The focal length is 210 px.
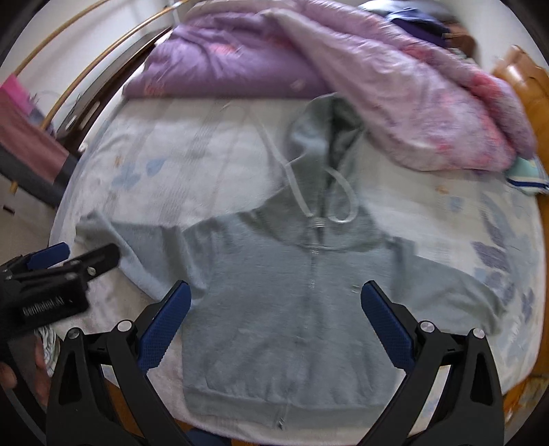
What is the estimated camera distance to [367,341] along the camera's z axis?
12.68 inches

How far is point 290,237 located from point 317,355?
227 mm

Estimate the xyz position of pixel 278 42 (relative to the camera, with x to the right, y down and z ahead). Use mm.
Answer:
(20, -608, 513)

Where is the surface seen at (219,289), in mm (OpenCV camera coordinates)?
(-97, 120, 368)

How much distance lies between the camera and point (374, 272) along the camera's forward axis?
365 mm

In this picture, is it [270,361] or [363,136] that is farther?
[363,136]

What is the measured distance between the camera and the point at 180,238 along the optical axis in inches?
15.70

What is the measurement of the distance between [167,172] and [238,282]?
1.030 feet

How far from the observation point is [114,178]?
46.0 centimetres

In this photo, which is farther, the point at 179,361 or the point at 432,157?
the point at 432,157

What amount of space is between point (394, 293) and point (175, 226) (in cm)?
46.4

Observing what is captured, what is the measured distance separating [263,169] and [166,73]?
51.8 cm

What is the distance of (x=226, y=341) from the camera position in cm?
33.5

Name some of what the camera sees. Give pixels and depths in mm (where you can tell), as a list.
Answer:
- white drawcord [354,201]: 417 mm
- bed [178,161]: 468 mm
- grey zip hoodie [292,291]: 362 mm
- wooden headboard [528,89]

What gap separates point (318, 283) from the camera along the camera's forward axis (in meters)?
0.365

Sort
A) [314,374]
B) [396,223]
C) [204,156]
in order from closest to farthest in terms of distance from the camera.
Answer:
1. [314,374]
2. [396,223]
3. [204,156]

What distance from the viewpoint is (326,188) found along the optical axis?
0.404m

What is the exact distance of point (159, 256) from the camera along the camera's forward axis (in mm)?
390
